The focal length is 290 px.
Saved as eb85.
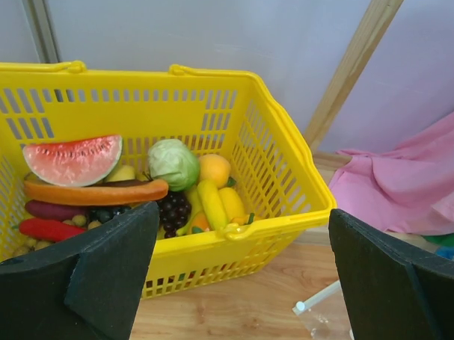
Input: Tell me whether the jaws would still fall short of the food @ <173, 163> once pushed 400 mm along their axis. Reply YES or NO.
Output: NO.
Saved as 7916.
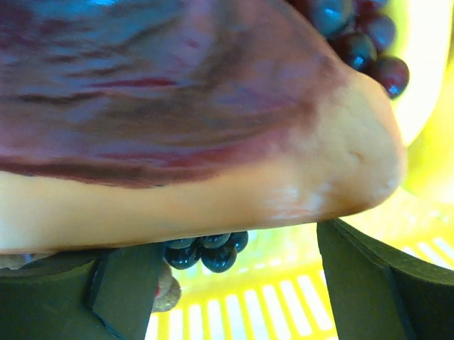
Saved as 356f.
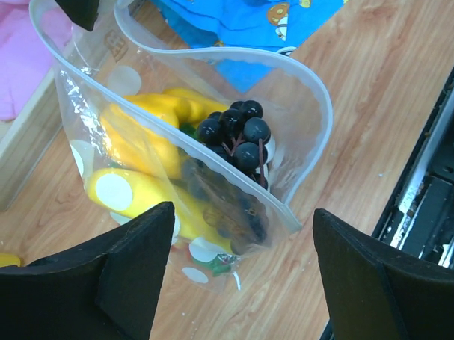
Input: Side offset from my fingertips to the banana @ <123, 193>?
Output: Measured sideways from the fingers, the position of the banana @ <123, 193> is 88 mm left.
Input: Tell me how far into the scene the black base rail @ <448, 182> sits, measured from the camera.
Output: From the lens, the black base rail @ <448, 182> is about 317 mm away.
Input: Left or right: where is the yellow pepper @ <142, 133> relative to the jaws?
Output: Measured against the claw, the yellow pepper @ <142, 133> lies left.
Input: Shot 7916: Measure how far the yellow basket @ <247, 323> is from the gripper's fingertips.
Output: From the end effector fingertips to the yellow basket @ <247, 323> it is 98 mm.
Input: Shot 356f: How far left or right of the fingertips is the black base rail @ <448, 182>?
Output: To line the gripper up with the black base rail @ <448, 182>, it needs to move 223 mm right.
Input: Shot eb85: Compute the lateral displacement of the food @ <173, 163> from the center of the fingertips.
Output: The horizontal offset in the image from the tool tip to the food @ <173, 163> is 125 mm left.
